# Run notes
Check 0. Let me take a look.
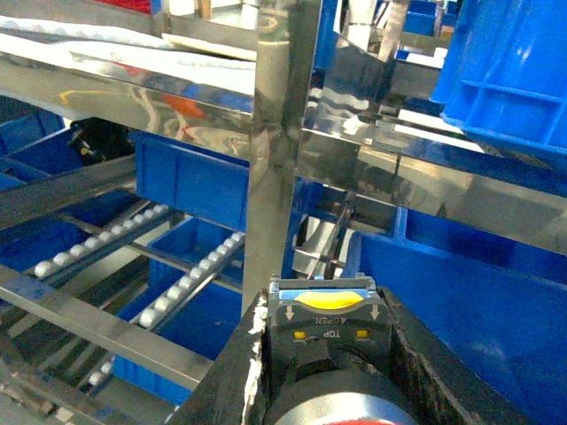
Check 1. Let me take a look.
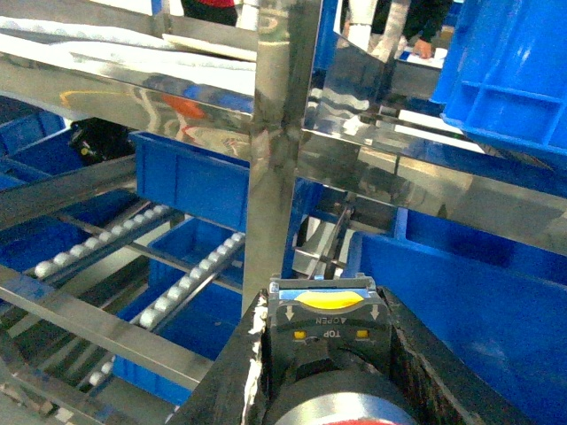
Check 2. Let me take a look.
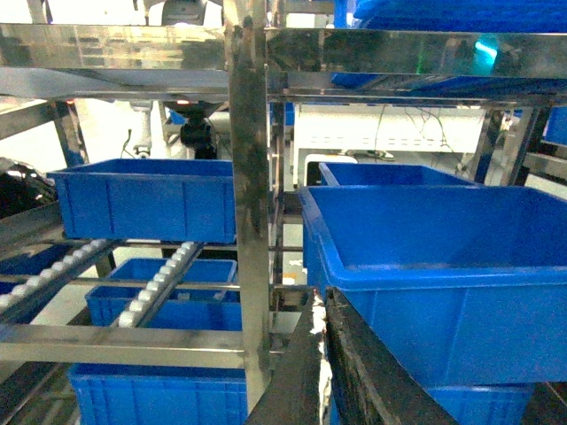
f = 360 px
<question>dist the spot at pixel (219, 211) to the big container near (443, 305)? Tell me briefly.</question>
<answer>Just about 60.5 centimetres.</answer>
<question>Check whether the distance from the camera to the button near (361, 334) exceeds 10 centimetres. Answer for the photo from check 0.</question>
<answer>nope</answer>
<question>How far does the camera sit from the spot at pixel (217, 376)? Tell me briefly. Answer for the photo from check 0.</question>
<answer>Around 6.7 centimetres.</answer>
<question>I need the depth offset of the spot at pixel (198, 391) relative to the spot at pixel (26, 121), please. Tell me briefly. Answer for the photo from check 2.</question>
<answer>My estimate is -19.2 centimetres.</answer>
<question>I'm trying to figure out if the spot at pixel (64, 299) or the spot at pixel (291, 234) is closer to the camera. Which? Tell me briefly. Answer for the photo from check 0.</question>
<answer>The spot at pixel (291, 234) is closer to the camera.</answer>
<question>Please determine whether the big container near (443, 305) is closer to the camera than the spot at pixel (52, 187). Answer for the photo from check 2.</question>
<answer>yep</answer>
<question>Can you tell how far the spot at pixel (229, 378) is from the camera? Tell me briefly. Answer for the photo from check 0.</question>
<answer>About 6.6 centimetres.</answer>
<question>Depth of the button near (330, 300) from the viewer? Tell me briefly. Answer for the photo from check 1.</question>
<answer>The depth is 8.4 centimetres.</answer>
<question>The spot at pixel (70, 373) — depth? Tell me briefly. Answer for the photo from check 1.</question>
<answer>It's about 104.1 centimetres away.</answer>
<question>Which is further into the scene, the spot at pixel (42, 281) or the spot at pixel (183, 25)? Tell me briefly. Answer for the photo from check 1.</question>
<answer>I think the spot at pixel (183, 25).</answer>
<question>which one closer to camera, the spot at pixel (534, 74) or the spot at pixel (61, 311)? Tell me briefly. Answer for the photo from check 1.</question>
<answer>Pretty sure it's the spot at pixel (534, 74).</answer>
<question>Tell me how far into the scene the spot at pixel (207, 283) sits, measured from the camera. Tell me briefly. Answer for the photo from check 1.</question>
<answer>Maybe 72.4 centimetres.</answer>
